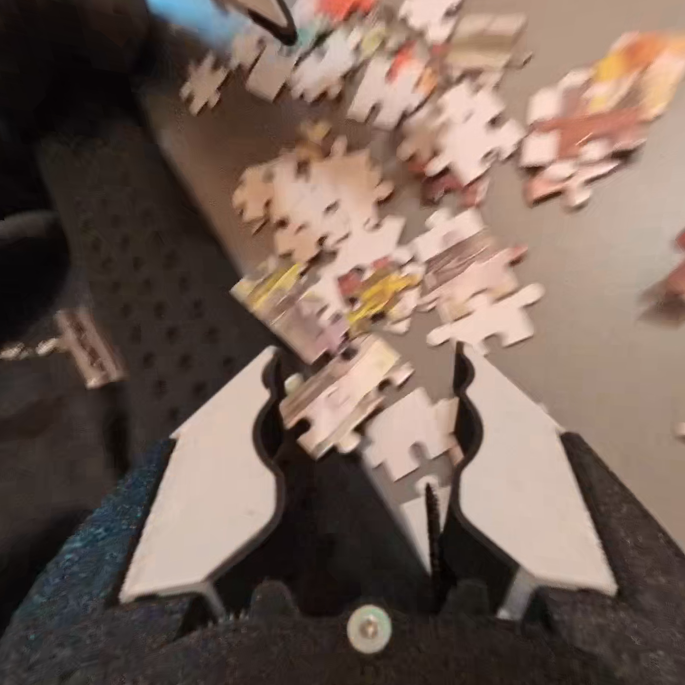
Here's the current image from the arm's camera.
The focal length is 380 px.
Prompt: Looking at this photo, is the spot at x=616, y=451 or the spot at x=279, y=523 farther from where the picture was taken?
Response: The spot at x=616, y=451 is farther.

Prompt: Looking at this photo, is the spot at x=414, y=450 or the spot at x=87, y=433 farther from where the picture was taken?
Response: The spot at x=87, y=433 is farther.

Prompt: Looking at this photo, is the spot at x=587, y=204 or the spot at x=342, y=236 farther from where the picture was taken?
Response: The spot at x=342, y=236 is farther.

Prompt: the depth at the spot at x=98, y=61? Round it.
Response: The depth is 33 cm.

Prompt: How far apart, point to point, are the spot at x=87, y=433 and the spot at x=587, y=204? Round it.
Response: I'd say 34 cm.

